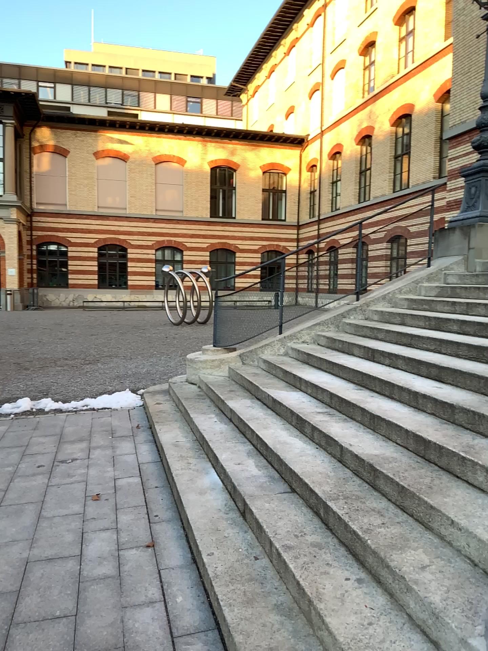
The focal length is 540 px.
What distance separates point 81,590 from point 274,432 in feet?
5.91

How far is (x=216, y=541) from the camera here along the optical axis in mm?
3025

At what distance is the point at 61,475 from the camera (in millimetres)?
4441

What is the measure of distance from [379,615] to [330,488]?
0.92m

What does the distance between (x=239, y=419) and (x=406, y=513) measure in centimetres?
238

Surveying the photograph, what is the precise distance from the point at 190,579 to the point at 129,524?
2.71 ft

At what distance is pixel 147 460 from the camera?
471 centimetres

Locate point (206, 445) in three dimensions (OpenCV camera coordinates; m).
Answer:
(-0.32, 1.08, 4.62)

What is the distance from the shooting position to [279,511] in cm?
308

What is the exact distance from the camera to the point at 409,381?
158 inches

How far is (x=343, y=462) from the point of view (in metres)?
3.47

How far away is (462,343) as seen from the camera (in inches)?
173

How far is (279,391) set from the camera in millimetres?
4953

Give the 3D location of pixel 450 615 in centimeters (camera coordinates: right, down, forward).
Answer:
(73, 105, 191)

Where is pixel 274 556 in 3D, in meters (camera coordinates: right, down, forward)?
(0.16, 1.20, 2.72)

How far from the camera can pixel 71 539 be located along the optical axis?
3.38 m

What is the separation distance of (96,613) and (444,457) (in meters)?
1.97
